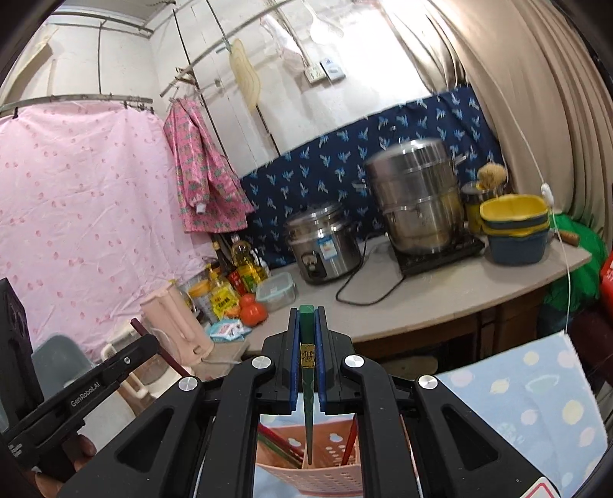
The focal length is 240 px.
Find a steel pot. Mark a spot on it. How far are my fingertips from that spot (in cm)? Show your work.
Where the fingertips would meet: at (310, 323), depth ≈ 12.9 cm
Steel pot: at (320, 236), depth ≈ 79.4 cm
Forward = object depth - fingertip depth = 79.4 - 12.9 = 66.5 cm
Right of the fingertips ≈ 4.0 cm
Down from the fingertips ≈ -10.8 cm
Straight-line distance = √(forward² + right² + down²) = √(66.5² + 4.0² + (-10.8)²) = 67.5 cm
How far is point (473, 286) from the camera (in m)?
0.488
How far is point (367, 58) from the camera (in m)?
0.804
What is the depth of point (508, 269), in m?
0.465
